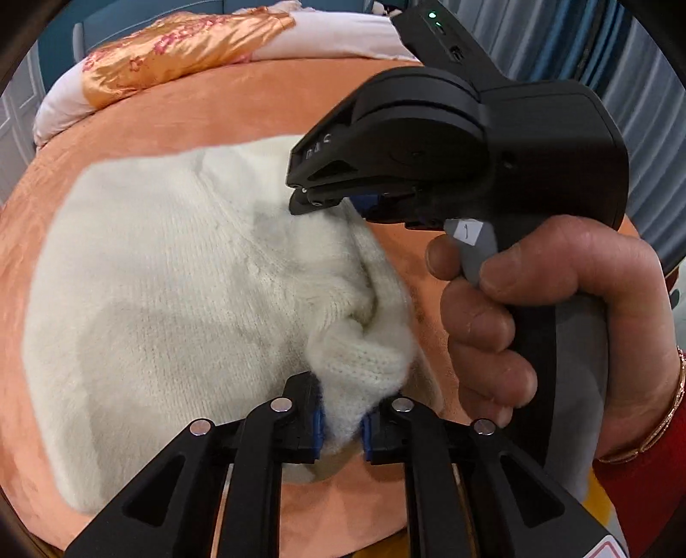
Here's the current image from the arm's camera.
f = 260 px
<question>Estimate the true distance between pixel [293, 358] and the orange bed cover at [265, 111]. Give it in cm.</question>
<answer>about 36.8 cm</answer>
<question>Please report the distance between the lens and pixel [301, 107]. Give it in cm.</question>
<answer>about 32.6 cm</answer>
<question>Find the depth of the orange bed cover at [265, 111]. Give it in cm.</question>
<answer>about 31.4 cm</answer>
